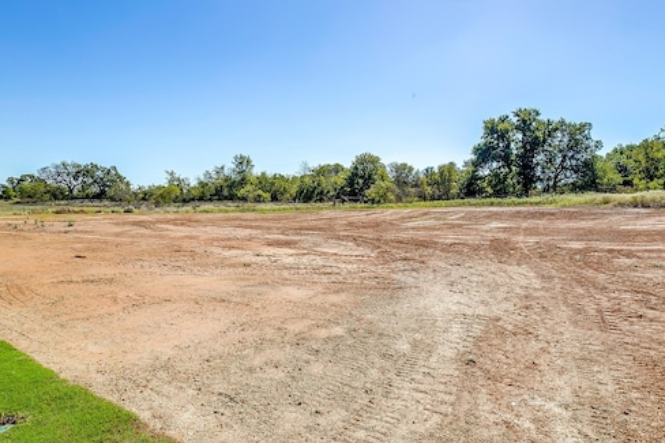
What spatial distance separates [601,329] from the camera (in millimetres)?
8140

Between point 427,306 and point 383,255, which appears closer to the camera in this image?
point 427,306

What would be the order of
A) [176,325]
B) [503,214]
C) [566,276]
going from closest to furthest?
1. [176,325]
2. [566,276]
3. [503,214]

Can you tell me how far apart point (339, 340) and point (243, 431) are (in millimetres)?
3220

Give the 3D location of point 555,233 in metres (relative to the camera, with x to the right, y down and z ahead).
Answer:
(11.39, 0.63, 21.75)

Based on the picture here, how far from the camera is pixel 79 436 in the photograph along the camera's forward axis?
3.99 metres

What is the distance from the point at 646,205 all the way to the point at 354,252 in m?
26.7

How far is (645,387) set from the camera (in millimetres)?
5813

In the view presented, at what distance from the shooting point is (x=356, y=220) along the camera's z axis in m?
33.8

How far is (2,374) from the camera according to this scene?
5.19m

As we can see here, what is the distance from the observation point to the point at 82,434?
4.04m

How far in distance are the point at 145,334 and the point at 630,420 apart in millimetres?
7591

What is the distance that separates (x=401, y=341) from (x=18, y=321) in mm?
7825

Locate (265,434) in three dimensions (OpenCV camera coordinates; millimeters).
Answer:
(-758, 2361, 4550)

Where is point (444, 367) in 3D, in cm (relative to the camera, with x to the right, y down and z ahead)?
(172, 225, 647)

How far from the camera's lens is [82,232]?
25687 millimetres

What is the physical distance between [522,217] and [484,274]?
19655 mm

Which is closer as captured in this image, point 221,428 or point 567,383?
point 221,428

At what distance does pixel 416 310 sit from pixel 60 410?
23.3 feet

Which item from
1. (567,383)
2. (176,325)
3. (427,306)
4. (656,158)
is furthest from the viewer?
(656,158)

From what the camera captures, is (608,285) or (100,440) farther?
(608,285)

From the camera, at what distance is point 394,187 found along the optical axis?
76.6m

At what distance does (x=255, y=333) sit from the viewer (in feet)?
26.0
